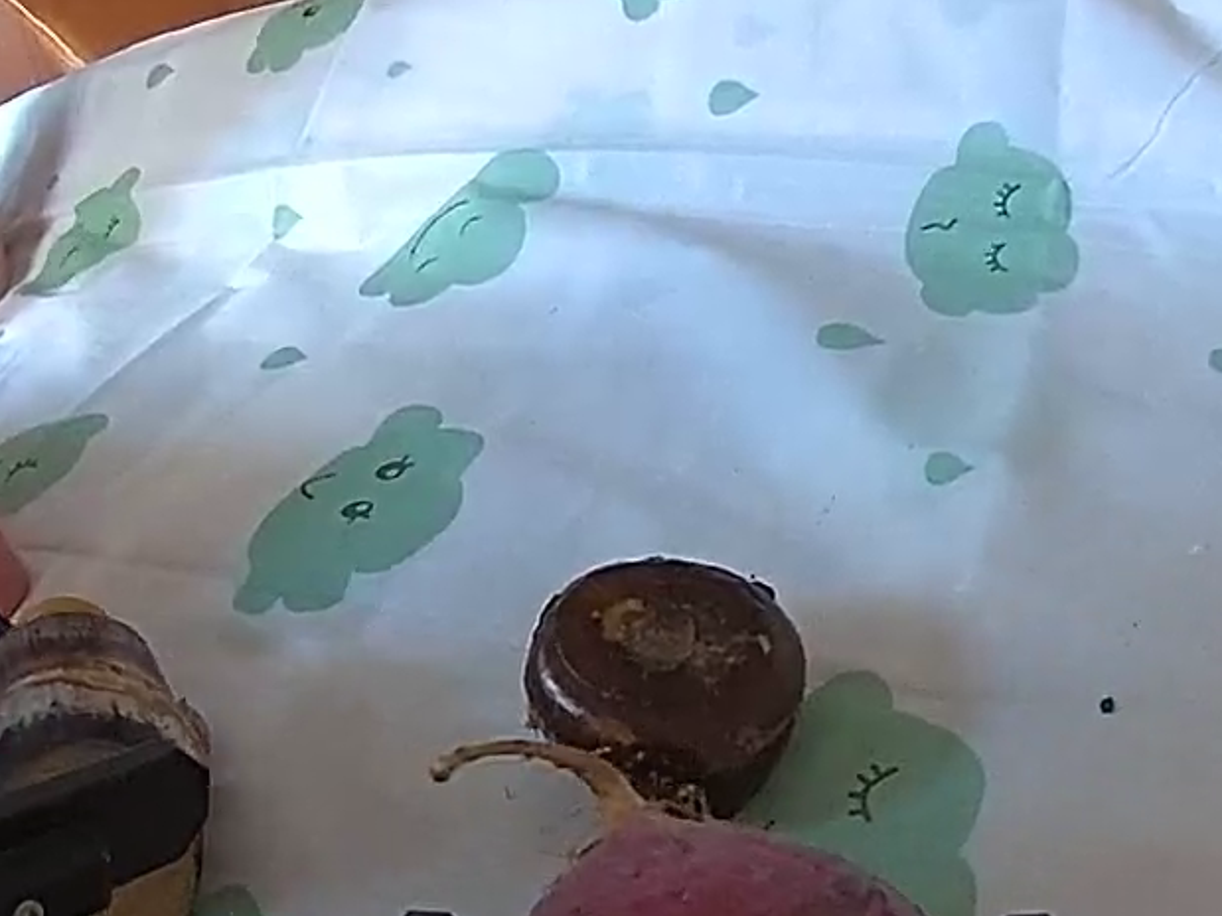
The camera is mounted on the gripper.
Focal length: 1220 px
How wide is the dark round fruit at pixel (668, 672), for grasping purposes?
0.040 meters
What's the distance from my viewpoint to the dark round fruit at pixel (668, 672)?
0.168 meters
